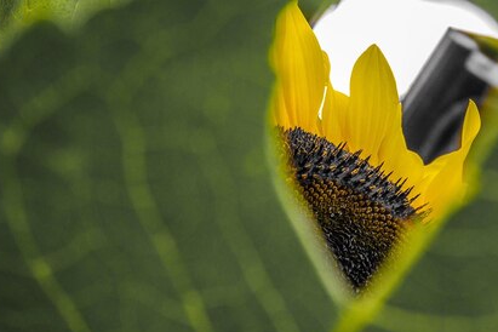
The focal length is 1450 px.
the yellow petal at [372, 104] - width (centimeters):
1.8
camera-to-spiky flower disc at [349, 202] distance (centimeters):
50.1
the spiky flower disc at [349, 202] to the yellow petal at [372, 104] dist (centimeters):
5.2
